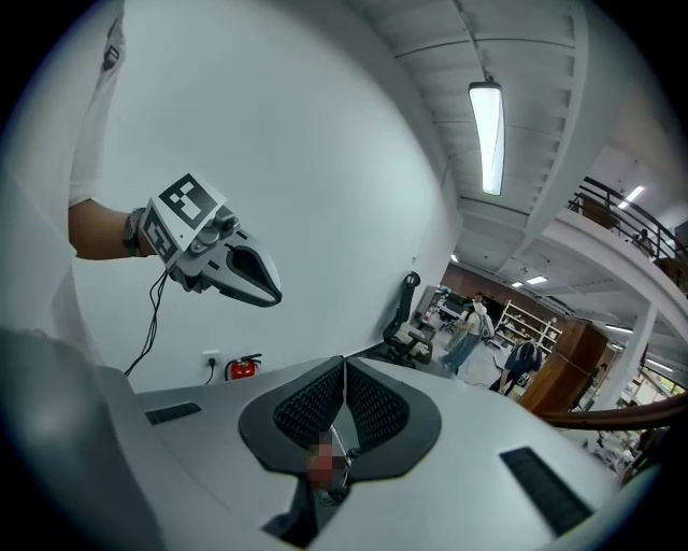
Is the camera more than 35 inches away from the spot at 272,217? True or false?
False.

What is the depth value of the spot at 485,216? Give it in inches.
74.9 inches.

Depth comparison between the spot at 350,282 and the fire extinguisher near 243,368: which is farther?
The spot at 350,282.

am i right that the spot at 425,203 is further from camera than the spot at 359,239
True or false?
True.

How far into the scene is the spot at 396,244, counting from the camera? Give it in inches.
53.5 inches.

What's the range from the camera to the spot at 433,155? Give it in inches.
48.1 inches.

Estimate the true distance between the spot at 396,244 and the spot at 425,203. Give it in inches.
22.3 inches.

Work out how far the fire extinguisher near 243,368 is from the spot at 433,155. Give it in inches.
86.3 inches.

